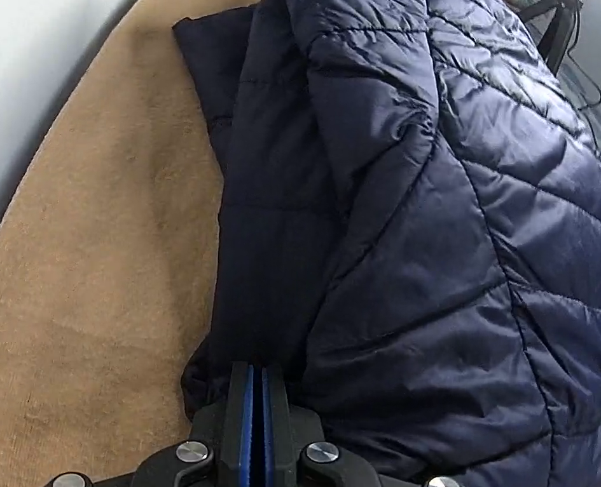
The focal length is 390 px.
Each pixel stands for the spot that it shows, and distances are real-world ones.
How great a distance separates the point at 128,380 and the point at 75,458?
3.1 centimetres

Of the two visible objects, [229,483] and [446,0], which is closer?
[229,483]

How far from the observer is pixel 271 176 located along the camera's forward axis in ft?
0.46

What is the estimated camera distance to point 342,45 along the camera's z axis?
137mm

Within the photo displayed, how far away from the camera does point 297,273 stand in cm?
12.7

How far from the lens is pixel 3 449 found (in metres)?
0.08

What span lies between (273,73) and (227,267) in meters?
0.09

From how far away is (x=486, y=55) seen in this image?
0.20m

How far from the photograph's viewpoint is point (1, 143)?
0.387 feet

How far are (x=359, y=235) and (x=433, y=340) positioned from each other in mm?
38

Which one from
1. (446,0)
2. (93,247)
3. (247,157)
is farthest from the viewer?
(446,0)

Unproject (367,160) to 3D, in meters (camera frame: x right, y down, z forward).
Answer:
(0.022, -0.027, 0.125)

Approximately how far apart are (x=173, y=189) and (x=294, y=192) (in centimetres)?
4.8

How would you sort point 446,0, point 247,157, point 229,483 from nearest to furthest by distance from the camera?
point 229,483, point 247,157, point 446,0

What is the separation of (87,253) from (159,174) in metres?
0.04

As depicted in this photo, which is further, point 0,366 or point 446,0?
point 446,0

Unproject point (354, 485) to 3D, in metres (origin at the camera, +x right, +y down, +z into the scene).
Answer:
(0.011, 0.043, 0.061)

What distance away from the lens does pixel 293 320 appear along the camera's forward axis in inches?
4.84

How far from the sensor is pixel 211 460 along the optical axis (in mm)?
67

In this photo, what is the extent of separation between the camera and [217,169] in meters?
0.16

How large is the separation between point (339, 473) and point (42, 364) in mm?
94

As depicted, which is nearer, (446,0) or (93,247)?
(93,247)

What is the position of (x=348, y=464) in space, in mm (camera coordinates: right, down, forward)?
(10, 43, 67)
